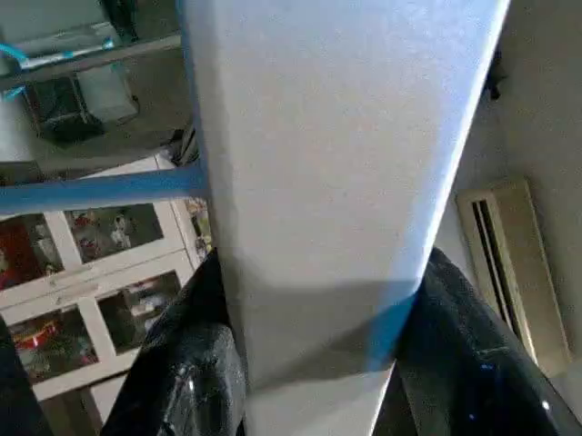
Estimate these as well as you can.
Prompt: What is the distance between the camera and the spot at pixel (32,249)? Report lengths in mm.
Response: It's roughly 1074 millimeters from the lens.

